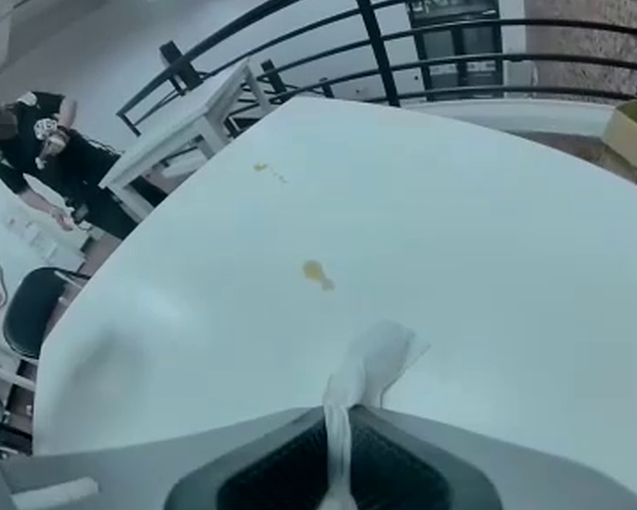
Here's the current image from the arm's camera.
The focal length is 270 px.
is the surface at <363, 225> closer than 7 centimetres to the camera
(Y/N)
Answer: N
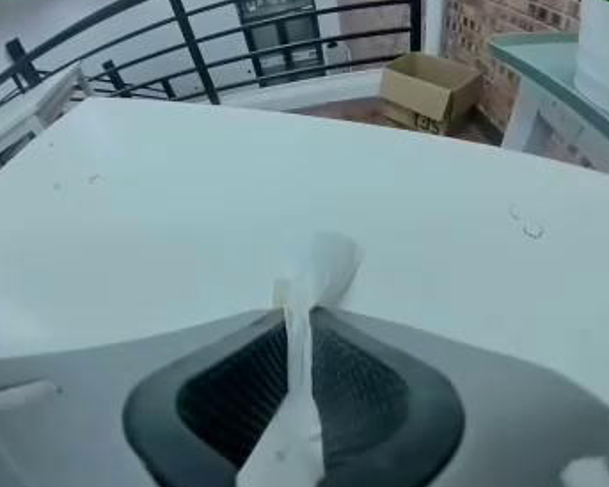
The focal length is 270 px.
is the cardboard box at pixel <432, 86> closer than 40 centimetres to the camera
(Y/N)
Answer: N
